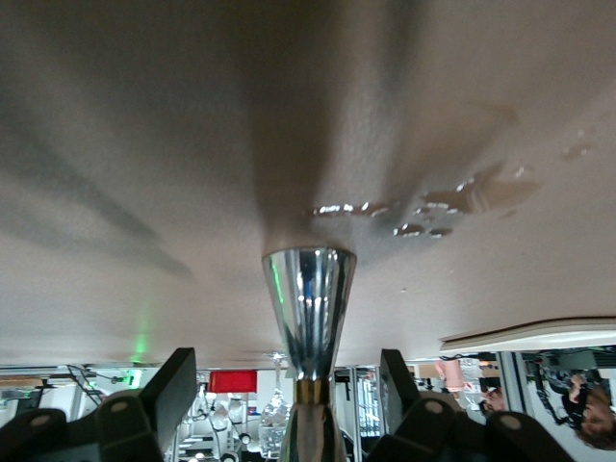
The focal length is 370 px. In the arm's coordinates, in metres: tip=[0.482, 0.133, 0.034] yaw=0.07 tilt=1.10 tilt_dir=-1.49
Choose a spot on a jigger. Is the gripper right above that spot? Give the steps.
Jigger: pixel (309, 279)
Spot straight below the gripper: (285, 274)
Error right in the picture ≈ 0.012 m
Error up in the picture ≈ 0.037 m
Picture right, in the arm's axes = (cos(yaw), sin(yaw)) = (cos(0.07), sin(0.07)) = (0.998, 0.070)
Picture up, in the arm's axes = (-sin(yaw), cos(yaw)) = (-0.070, 0.998)
Move = error right × picture right + error up × picture up = 0.012 × (0.998, 0.070) + 0.037 × (-0.070, 0.998) = (0.009, 0.038) m
Target = tip + move = (0.482, 0.133) + (0.009, 0.038) = (0.491, 0.171) m
Distance to move = √(0.009² + 0.038²) = 0.039 m
Lined up (within 0.02 m)? 0.039 ≥ 0.02, so no
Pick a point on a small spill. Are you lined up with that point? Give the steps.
Small spill: pixel (582, 149)
Spot straight below the gripper: (285, 274)
Error right in the picture ≈ 0.075 m
Error up in the picture ≈ 0.104 m
Picture right, in the arm's axes = (cos(yaw), sin(yaw)) = (cos(0.07), sin(0.07)) = (0.998, 0.070)
Picture up, in the arm's axes = (-sin(yaw), cos(yaw)) = (-0.070, 0.998)
Move = error right × picture right + error up × picture up = 0.075 × (0.998, 0.070) + 0.104 × (-0.070, 0.998) = (0.068, 0.109) m
Target = tip + move = (0.482, 0.133) + (0.068, 0.109) = (0.550, 0.242) m
Distance to move = √(0.068² + 0.109²) = 0.128 m
Lined up (within 0.02 m)? 0.128 ≥ 0.02, so no
